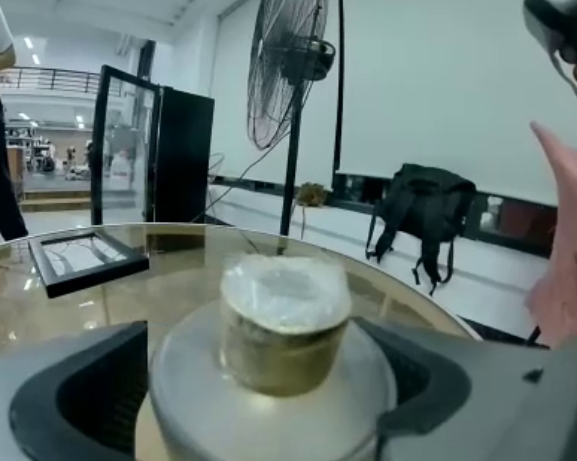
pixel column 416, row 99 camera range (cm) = 107.3
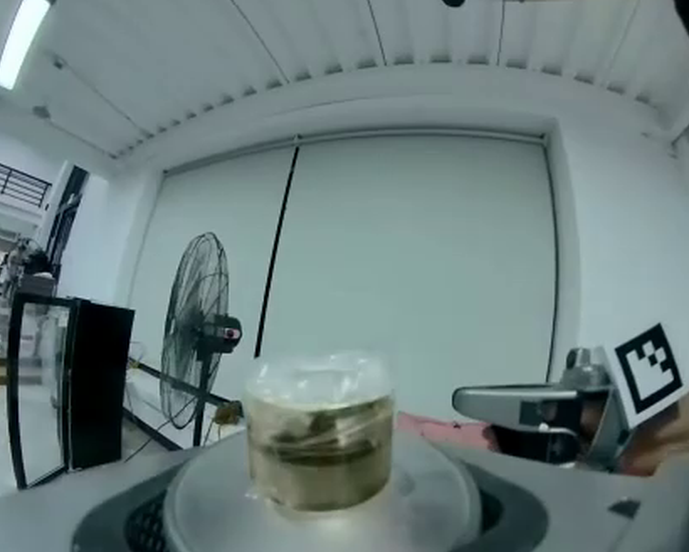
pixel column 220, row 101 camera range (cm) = 199.6
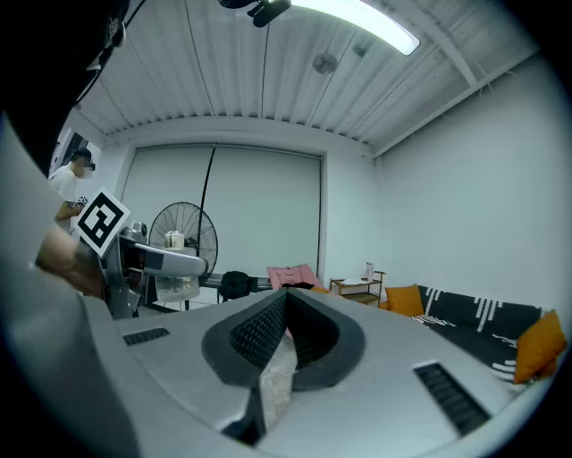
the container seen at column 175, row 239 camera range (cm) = 16.5
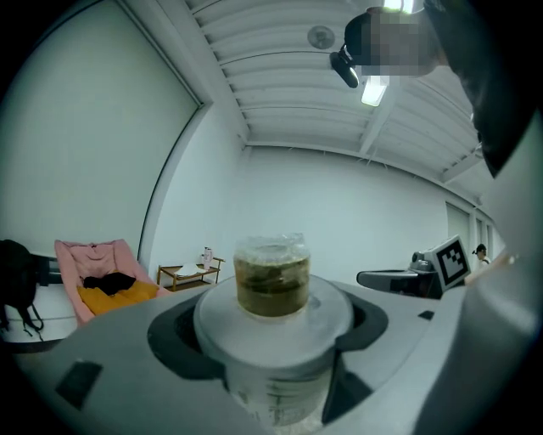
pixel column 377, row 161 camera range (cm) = 170.0
